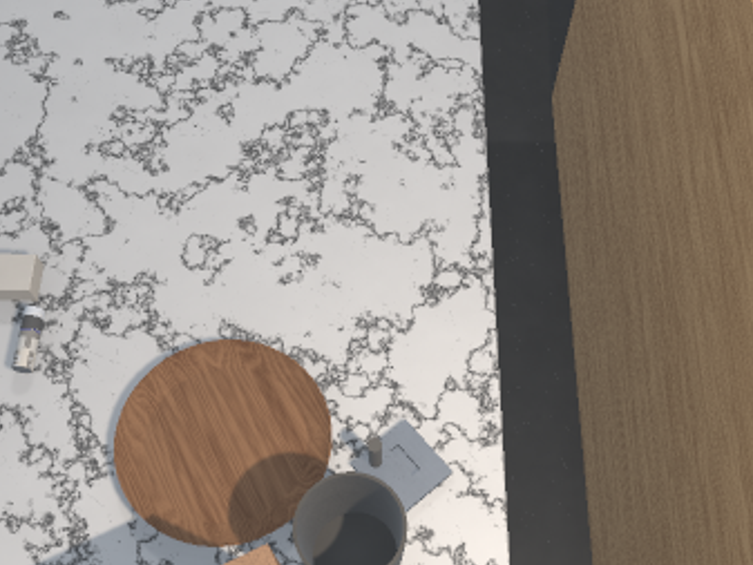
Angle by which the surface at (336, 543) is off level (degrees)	0°
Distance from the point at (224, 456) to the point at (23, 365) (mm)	233 millimeters
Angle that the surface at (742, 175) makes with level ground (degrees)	90°
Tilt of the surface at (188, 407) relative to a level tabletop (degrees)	0°
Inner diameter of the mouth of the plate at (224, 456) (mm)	217 millimeters
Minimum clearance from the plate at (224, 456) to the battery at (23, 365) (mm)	110 millimeters
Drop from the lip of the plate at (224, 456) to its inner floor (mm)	13 millimeters
